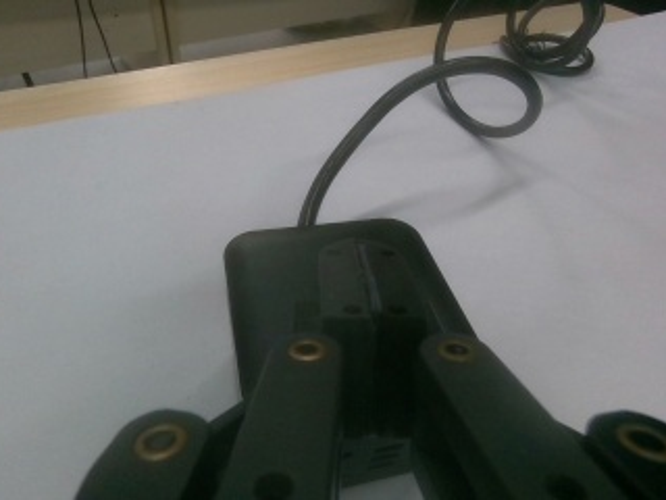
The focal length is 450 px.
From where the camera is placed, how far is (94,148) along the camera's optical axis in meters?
0.25

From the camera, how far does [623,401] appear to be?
175 millimetres

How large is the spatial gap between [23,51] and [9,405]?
4.239 feet

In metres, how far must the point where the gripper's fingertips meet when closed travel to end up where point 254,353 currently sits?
0.04

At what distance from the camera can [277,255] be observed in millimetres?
128

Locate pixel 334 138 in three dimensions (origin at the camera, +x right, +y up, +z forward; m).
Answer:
(0.000, 0.069, 0.280)

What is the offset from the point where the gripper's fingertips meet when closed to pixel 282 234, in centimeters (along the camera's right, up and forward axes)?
(-2.0, 1.2, 2.3)

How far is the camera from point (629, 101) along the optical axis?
35.7 cm

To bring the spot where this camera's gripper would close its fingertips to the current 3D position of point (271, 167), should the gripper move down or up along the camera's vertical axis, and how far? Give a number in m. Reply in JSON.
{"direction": "up", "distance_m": 0.054}

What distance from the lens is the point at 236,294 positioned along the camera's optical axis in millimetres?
120

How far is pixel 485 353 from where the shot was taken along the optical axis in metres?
0.07

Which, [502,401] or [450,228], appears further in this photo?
[450,228]

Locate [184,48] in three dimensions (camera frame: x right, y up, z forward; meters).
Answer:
(-0.450, 0.605, 1.336)

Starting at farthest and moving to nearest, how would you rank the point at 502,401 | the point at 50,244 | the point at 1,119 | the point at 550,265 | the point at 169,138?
the point at 1,119 → the point at 169,138 → the point at 550,265 → the point at 50,244 → the point at 502,401

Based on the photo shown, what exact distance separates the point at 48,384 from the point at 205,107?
198 millimetres

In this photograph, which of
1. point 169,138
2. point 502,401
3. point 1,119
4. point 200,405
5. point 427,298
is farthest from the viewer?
point 1,119

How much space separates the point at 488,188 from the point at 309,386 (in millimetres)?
222

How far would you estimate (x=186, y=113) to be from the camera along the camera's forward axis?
28.6 centimetres

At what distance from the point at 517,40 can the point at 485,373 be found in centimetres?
38.6

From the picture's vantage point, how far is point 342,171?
257 millimetres

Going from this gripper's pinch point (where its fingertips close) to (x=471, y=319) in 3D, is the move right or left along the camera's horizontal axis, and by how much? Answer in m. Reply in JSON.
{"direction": "right", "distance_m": 0.054}

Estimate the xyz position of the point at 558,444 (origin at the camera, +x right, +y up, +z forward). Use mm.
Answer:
(27, -23, 55)

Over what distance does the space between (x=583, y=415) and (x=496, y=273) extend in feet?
0.23

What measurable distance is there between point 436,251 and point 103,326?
0.15 m

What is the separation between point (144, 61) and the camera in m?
1.28

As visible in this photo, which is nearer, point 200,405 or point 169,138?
point 200,405

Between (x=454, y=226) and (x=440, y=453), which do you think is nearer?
(x=440, y=453)
